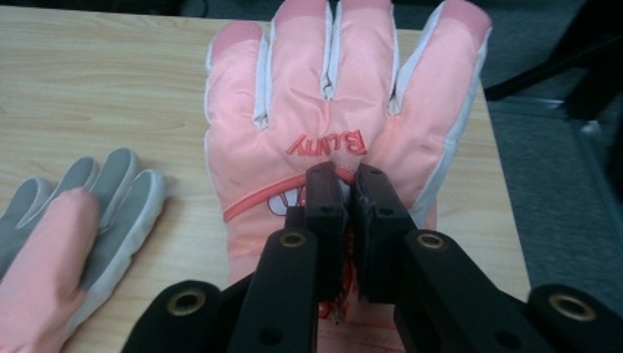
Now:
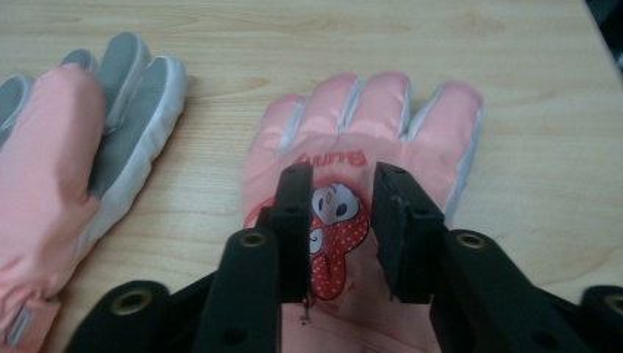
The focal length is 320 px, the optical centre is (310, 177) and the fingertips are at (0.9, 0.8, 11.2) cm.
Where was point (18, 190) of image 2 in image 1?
[26, 293]
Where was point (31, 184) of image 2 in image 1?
[36, 288]
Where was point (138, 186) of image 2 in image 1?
[119, 276]
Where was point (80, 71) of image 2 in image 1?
[82, 194]
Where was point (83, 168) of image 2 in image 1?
[76, 271]
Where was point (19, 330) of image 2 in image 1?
out of view
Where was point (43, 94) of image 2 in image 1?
[53, 216]
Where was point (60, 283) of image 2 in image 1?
out of view
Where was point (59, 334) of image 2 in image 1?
out of view
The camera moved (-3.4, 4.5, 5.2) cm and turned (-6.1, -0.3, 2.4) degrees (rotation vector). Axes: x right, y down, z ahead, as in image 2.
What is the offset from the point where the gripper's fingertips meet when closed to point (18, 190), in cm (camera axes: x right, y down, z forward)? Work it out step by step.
Match in image 1: (26, 293)
Lens distortion: small
With the camera's turn undone = (26, 293) rotated by (6.1, 0.3, -2.4) degrees = (43, 266)
Shift in y = 266 - 190 = 76 px
Pixels from centre = 266 - 177 = 89 px
Depth = (focal length * move down - pixels from centre * move ahead) / shift = (320 * 4.5 - 89 * 5.2) / 76 = (1440 - 462.8) / 76 = 977.2 / 76 = 12.9 cm
Right of the camera = (x - centre x) * depth / focal length = (18 - 310) * 12.9 / 320 = -11.8 cm
Down from the camera = (y - centre y) * depth / focal length = (190 - 177) * 12.9 / 320 = 0.5 cm
Offset = (right, down, depth) - fingertips = (-11.8, 0.5, 12.9) - (0.9, 0.8, 11.2) = (-12.7, -0.3, 1.7) cm
Between the fingers? no
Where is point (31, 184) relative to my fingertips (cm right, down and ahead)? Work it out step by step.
Match in image 1: (36, 288)
Lens distortion: small
With the camera's turn undone = (36, 288) rotated by (6.1, 0.3, -2.4) degrees = (52, 261)
Shift in y = 261 - 184 = 77 px
Pixels from centre = 261 - 177 = 84 px
Depth = (focal length * move down - pixels from centre * move ahead) / shift = (320 * 4.5 - 84 * 5.2) / 77 = (1440 - 436.8) / 77 = 1003.2 / 77 = 13.0 cm
Right of the camera = (x - centre x) * depth / focal length = (31 - 310) * 13.0 / 320 = -11.3 cm
Down from the camera = (y - centre y) * depth / focal length = (184 - 177) * 13.0 / 320 = 0.3 cm
Offset = (right, down, depth) - fingertips = (-11.3, 0.3, 13.0) - (0.9, 0.8, 11.2) = (-12.2, -0.5, 1.8) cm
Between the fingers? no
